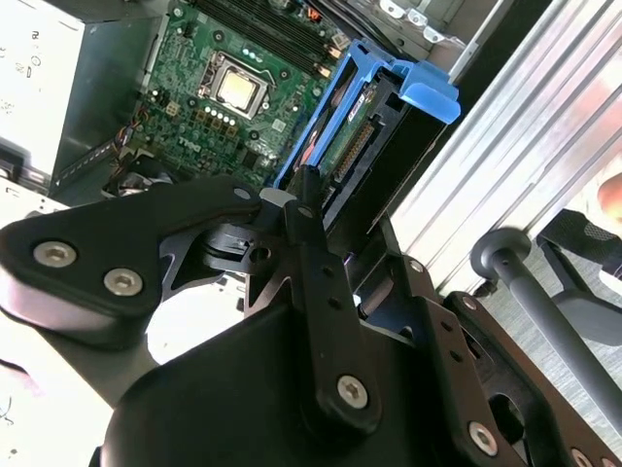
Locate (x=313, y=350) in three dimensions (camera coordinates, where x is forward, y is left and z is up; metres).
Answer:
(0.069, -0.001, -0.022)

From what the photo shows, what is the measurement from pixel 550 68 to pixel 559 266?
60.1 cm

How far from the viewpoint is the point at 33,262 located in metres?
0.06

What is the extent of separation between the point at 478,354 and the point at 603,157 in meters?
0.48

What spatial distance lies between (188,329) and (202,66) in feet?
1.33

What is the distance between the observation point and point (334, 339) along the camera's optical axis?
74 mm

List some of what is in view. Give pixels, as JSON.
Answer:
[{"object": "disk", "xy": [364, 136]}]

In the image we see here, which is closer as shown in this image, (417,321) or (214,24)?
(417,321)

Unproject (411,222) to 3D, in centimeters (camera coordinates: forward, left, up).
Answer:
(51.1, -13.5, 1.2)

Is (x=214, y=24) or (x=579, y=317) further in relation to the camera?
(x=579, y=317)

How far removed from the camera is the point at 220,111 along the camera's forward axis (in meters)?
0.42

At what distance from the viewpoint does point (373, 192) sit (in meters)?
0.14

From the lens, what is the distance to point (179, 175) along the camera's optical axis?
0.41m

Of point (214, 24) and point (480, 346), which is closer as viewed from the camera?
point (480, 346)

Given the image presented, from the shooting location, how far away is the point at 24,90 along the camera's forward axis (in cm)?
27.9

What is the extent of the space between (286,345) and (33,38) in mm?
304

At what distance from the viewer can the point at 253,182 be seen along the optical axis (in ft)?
1.53

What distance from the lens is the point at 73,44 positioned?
26.3 cm
